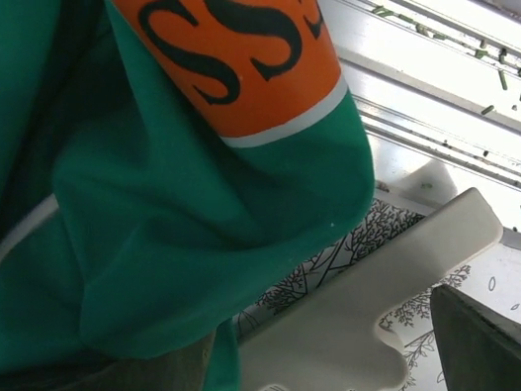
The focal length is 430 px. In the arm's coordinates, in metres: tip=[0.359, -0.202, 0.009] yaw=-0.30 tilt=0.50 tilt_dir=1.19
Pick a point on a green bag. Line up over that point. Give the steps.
Green bag: pixel (113, 227)
Where the gripper would land: (323, 295)
Error right in the picture ≈ -0.047 m
Error up in the picture ≈ 0.042 m
Picture right, in the arm's axes = (cos(yaw), sin(yaw)) = (cos(-0.30), sin(-0.30)) = (0.955, -0.296)
Picture up, in the arm's axes = (-sin(yaw), cos(yaw)) = (0.296, 0.955)
Move = error right × picture right + error up × picture up = -0.047 × (0.955, -0.296) + 0.042 × (0.296, 0.955) = (-0.032, 0.054) m
New position = tip + move = (0.359, -0.202) + (-0.032, 0.054) = (0.327, -0.148) m
Distance to move = √((-0.032)² + 0.054²) = 0.063 m
Lined up before the move (within 0.02 m)? 0.063 ≥ 0.02, so no
